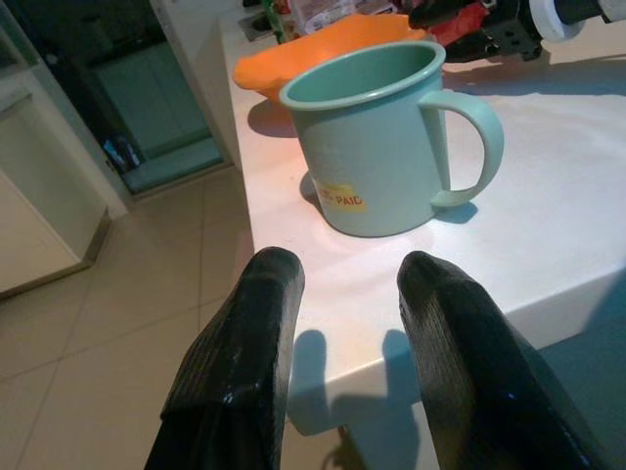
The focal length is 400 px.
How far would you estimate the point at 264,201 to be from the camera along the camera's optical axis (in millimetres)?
286

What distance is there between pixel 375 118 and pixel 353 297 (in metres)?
0.083

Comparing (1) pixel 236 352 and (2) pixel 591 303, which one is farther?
(2) pixel 591 303

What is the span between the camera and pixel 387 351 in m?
0.162

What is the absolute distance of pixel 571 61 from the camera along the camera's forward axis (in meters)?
0.310

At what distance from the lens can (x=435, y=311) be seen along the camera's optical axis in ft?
0.246

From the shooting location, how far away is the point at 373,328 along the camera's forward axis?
17.2 centimetres

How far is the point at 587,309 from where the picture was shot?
0.174m

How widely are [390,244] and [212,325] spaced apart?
0.509 feet

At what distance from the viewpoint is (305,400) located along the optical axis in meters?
0.165

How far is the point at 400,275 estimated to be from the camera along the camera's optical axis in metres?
0.103

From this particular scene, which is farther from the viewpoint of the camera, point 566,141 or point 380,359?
point 566,141

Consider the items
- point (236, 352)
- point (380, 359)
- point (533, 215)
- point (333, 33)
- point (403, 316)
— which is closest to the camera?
point (236, 352)

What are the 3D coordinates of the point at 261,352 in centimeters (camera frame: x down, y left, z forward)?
(1.9, 0.9, 6.3)

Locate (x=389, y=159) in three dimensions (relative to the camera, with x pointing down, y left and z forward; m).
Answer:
(-0.036, -0.035, 0.192)

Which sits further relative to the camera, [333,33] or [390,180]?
[333,33]

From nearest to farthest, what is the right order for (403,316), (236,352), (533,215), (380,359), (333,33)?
(236,352), (403,316), (380,359), (533,215), (333,33)

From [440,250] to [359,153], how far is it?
63mm

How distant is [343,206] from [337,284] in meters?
0.043

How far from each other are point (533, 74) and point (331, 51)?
219 mm

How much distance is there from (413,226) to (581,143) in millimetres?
112

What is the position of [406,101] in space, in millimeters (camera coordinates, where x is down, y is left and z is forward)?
(-59, -40, 178)

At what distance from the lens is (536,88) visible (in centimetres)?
29.4
